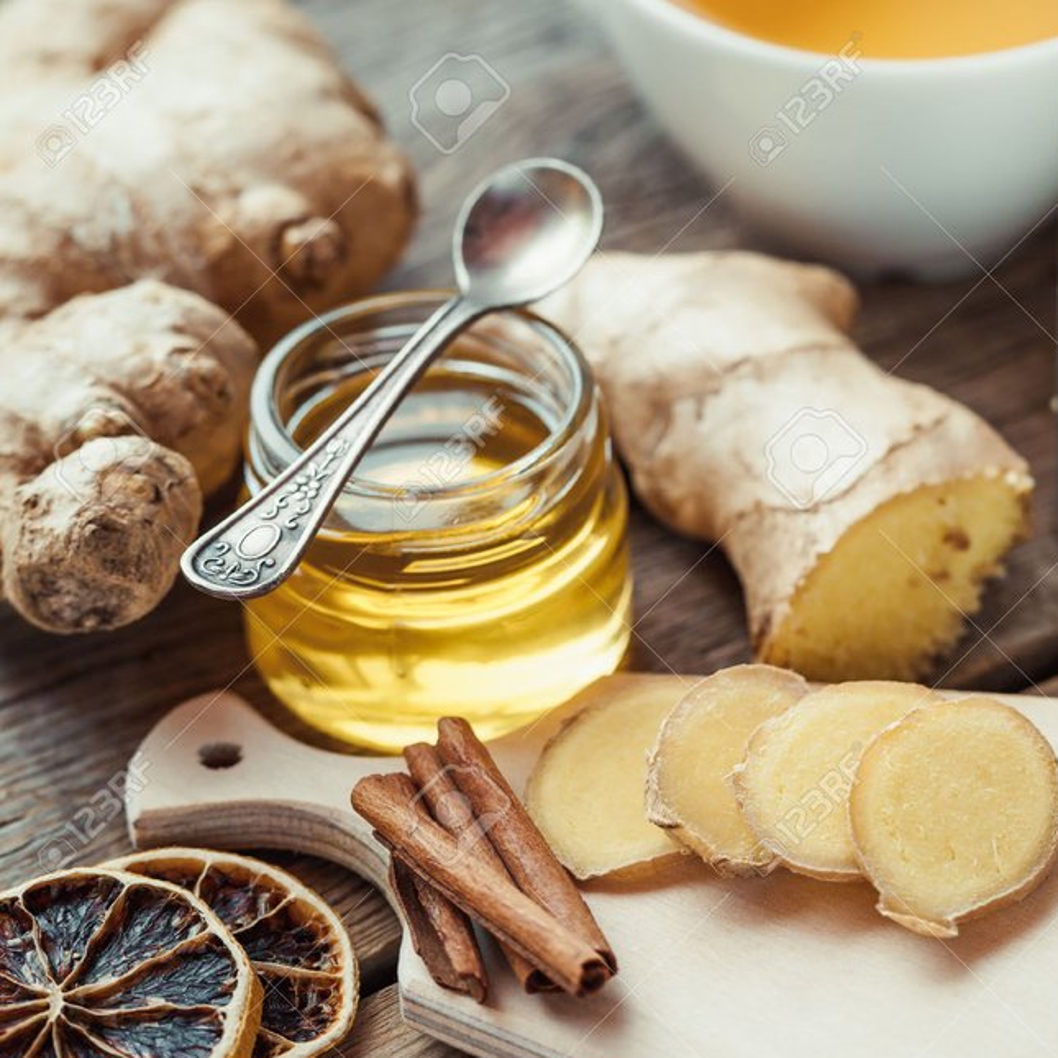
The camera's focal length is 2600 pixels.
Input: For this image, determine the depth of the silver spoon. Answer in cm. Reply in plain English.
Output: Close to 42.4cm.
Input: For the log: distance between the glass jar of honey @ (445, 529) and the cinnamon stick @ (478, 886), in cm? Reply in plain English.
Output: 5.4cm or so.
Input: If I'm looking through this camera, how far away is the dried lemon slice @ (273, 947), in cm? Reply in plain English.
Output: Estimated at 37.7cm.
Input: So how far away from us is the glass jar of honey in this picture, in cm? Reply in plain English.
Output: Maybe 38.3cm.
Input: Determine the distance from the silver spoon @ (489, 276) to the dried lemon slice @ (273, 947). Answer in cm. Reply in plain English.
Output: approx 11.7cm
